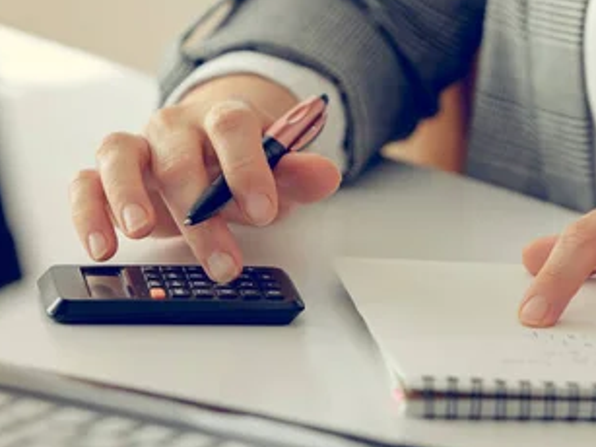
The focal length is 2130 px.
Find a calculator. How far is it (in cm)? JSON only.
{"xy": [167, 296], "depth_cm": 87.3}
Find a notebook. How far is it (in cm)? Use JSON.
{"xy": [558, 364], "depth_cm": 82.5}
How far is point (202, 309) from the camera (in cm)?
87.2
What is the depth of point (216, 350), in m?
0.849
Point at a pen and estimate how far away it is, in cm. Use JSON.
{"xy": [272, 148], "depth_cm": 96.0}
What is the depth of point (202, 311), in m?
0.872
